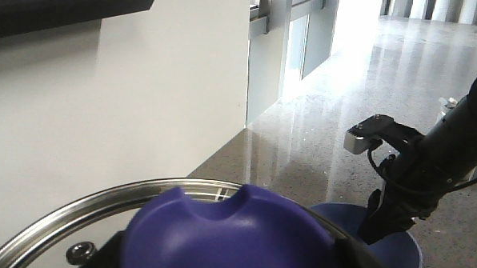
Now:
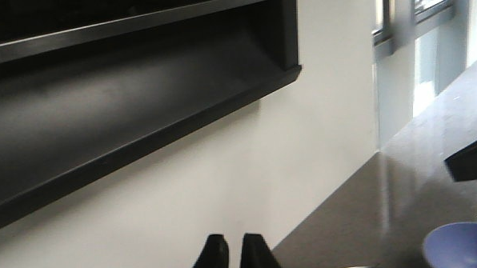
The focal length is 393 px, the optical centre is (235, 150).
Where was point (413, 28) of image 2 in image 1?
[289, 9]
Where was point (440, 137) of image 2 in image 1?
[306, 117]
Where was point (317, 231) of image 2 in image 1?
hidden
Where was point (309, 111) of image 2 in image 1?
[169, 65]
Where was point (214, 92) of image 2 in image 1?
out of view
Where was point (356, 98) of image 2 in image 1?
[227, 62]
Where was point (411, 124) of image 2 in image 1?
[279, 102]
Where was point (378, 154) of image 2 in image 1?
[246, 131]
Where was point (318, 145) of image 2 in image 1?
[179, 110]
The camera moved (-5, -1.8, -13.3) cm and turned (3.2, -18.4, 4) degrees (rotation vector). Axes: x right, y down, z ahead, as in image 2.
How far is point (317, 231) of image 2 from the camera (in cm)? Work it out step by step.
In image 1: hidden, so can't triangulate
Depth by eye ≈ 71.8 cm
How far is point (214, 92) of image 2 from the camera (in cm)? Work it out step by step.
In image 1: out of view, so can't triangulate
Depth by eye ≈ 45.3 cm
